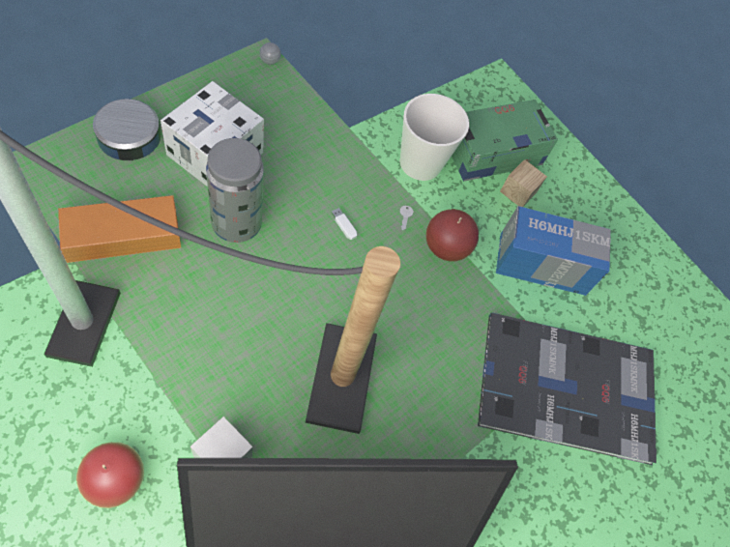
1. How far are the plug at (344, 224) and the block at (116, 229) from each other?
About 291mm
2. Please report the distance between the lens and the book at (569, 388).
About 867mm
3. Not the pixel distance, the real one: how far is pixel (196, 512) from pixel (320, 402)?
About 205mm
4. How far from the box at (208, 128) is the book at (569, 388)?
About 565mm
